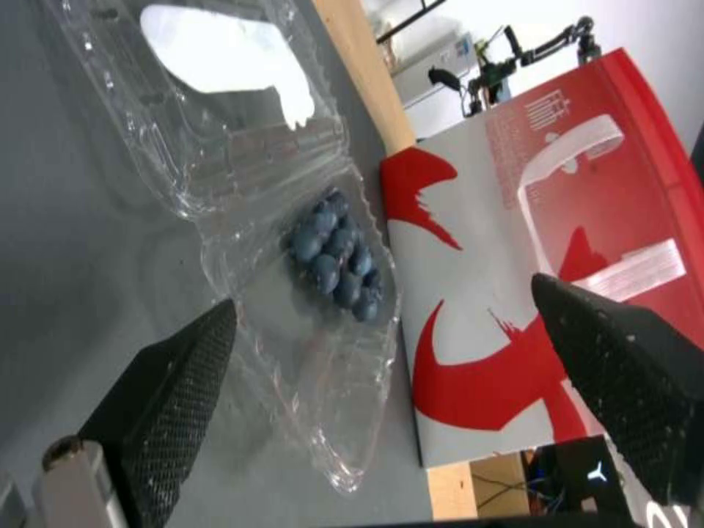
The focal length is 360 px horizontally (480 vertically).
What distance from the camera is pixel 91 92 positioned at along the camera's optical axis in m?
0.140

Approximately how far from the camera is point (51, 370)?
0.356ft

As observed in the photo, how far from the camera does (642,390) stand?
2.97 inches

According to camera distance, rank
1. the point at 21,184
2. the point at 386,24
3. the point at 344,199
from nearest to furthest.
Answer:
the point at 21,184 → the point at 344,199 → the point at 386,24

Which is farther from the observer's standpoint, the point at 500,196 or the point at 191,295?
the point at 500,196

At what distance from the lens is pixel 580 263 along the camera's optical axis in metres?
0.334

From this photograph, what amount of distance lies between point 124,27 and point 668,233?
0.411 meters

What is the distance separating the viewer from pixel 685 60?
2979mm

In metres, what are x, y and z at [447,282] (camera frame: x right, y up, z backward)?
(0.106, -0.015, -0.397)

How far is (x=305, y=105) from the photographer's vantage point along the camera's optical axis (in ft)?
1.040

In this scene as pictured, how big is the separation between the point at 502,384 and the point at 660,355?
305mm

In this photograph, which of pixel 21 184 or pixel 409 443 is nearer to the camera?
pixel 21 184

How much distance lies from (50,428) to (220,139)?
13.7 centimetres

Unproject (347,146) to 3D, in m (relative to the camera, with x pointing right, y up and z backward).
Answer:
(-0.005, 0.097, -0.387)

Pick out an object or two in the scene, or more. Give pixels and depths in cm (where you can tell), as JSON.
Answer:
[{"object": "gray mat", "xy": [66, 242], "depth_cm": 12.1}, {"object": "takeout container", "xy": [323, 293]}]

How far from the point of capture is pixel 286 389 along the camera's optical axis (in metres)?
0.210

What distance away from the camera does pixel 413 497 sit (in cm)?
34.7

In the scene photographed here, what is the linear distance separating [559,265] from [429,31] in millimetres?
2873
